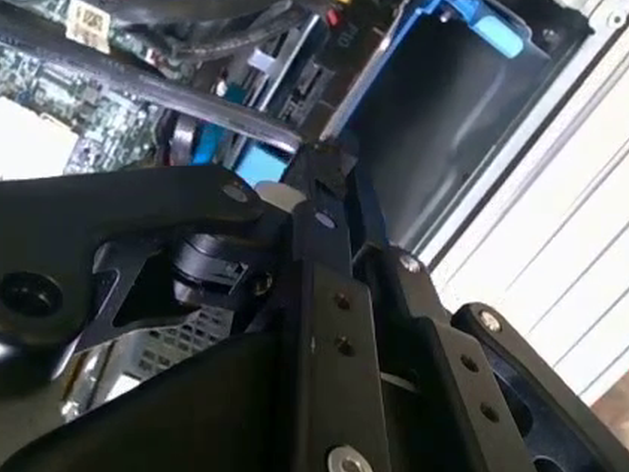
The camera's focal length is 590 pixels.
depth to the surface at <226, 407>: 7.5 cm
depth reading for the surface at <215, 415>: 7.3 cm
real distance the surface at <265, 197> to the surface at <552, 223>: 31.2 cm
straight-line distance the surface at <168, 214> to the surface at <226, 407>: 3.5 cm
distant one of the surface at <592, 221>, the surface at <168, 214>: The surface at <592, 221>
